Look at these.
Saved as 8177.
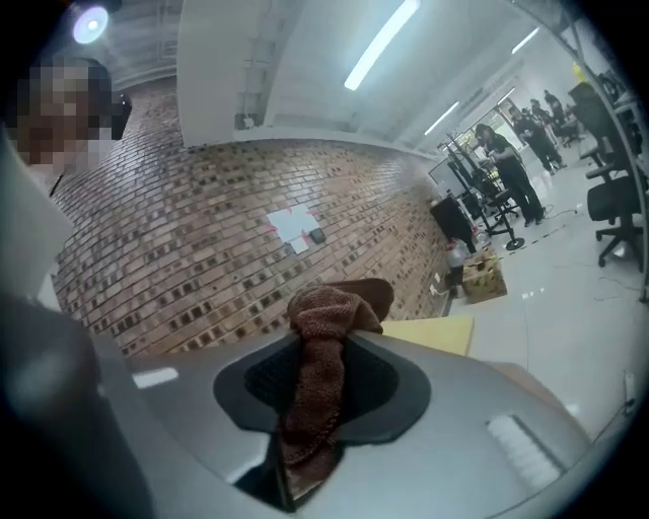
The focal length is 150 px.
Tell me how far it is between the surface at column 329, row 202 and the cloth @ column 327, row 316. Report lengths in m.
1.18 metres
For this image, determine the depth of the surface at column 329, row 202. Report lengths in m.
1.19 metres
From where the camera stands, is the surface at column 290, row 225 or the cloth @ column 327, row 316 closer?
The cloth @ column 327, row 316
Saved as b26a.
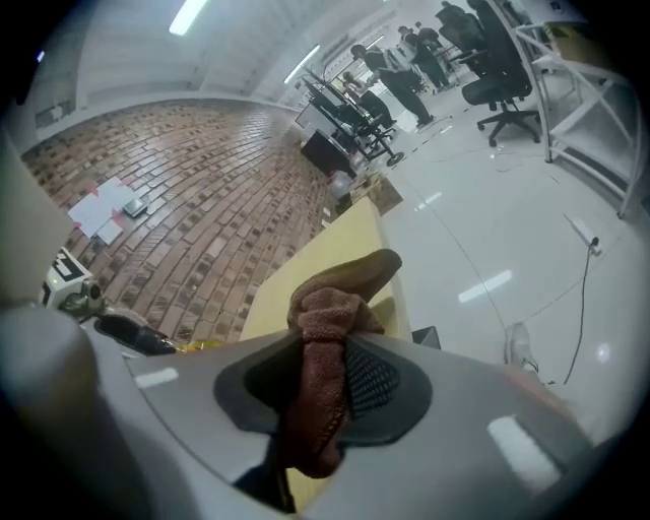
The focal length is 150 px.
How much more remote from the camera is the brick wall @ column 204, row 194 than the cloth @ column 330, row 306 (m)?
0.58 metres
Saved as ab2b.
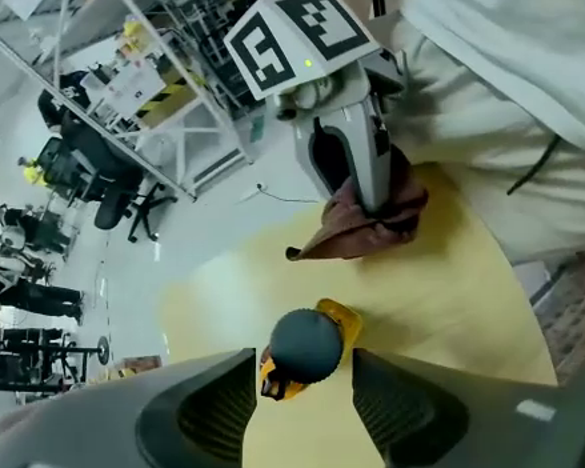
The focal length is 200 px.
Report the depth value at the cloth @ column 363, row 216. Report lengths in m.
0.17 metres
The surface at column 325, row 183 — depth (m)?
0.20 metres
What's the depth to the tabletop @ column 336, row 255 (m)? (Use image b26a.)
0.29 metres
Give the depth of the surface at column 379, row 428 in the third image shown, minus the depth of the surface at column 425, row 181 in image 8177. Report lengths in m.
-2.69 metres
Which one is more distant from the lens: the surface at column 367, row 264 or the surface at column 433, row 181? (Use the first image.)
The surface at column 433, row 181
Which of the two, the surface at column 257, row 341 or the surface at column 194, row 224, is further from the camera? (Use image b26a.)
The surface at column 194, row 224
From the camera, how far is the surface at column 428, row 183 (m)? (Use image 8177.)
2.80 metres
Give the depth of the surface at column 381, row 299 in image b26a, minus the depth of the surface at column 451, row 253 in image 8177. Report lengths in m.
-1.53 metres
